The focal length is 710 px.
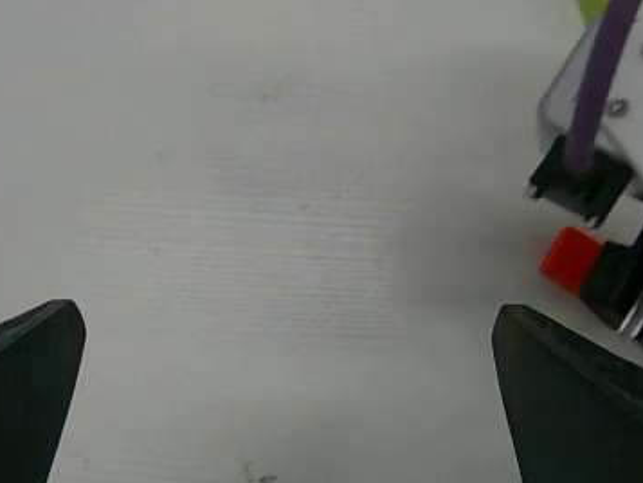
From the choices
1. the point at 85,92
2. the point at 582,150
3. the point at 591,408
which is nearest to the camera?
the point at 591,408

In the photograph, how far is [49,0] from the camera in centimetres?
36.1

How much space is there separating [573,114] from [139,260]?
222 millimetres

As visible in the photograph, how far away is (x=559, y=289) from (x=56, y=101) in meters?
0.266

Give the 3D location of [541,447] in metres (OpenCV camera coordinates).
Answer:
(0.038, 0.035, 0.121)

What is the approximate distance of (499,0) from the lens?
0.366 metres

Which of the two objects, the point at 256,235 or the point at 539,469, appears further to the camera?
the point at 256,235

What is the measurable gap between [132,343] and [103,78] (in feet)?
0.440

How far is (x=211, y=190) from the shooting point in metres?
0.346

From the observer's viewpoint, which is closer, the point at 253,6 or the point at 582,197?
the point at 582,197

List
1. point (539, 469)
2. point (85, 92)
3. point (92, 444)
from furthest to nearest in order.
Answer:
point (85, 92)
point (92, 444)
point (539, 469)

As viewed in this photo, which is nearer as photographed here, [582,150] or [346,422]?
[582,150]

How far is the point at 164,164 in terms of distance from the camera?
34.7cm

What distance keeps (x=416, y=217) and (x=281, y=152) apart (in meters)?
0.074

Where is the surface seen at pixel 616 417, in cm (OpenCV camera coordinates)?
(3.8, 2.3, 9.1)

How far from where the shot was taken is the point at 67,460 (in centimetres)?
32.3

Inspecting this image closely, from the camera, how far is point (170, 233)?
13.46 inches

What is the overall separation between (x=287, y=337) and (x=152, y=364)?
0.065 metres

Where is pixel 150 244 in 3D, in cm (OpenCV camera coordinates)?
(-8.3, 0.1, 34.1)

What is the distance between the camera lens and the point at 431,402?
33.2cm

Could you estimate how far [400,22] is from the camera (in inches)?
14.29

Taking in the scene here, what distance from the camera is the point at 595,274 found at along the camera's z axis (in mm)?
230
